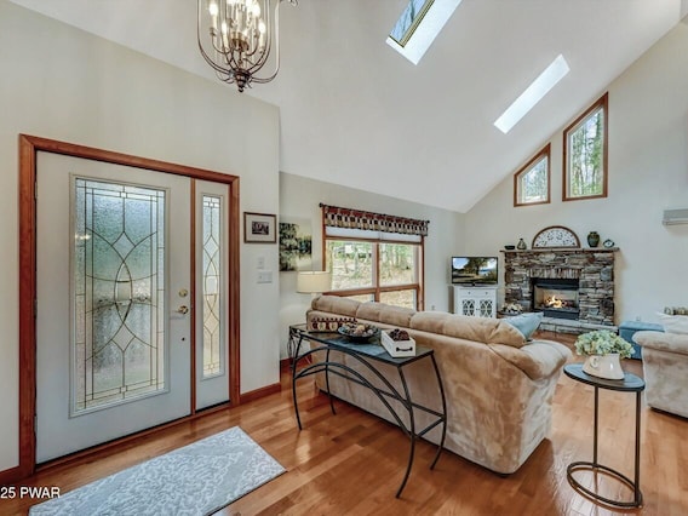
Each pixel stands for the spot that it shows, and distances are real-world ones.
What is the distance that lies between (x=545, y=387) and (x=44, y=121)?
3810mm

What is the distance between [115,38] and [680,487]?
4813 mm

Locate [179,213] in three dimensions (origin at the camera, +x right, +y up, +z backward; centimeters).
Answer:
(-140, 38, -280)

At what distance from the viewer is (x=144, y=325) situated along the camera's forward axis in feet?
8.74

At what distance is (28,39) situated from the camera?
2.15 m

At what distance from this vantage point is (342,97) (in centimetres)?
360

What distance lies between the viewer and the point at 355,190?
5.02 m

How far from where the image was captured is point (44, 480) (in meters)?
2.12

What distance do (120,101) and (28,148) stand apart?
674mm

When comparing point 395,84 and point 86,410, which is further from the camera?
point 395,84

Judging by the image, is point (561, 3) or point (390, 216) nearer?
point (561, 3)

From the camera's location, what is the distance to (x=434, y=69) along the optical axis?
12.2 feet

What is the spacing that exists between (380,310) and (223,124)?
2.23 m

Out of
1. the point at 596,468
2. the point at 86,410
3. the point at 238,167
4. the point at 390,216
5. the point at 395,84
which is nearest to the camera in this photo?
the point at 596,468

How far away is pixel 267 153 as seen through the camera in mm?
3297

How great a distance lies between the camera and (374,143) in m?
4.38

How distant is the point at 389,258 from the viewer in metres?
5.73

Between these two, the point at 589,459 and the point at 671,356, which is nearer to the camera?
the point at 589,459

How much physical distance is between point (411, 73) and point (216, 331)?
350 cm

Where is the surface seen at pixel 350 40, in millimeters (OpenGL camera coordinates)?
(73, 2115, -3099)

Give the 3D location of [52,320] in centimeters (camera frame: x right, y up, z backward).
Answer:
(-197, -42, -227)

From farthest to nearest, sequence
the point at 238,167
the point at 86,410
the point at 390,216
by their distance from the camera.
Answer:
1. the point at 390,216
2. the point at 238,167
3. the point at 86,410

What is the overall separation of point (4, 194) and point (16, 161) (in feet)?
0.73
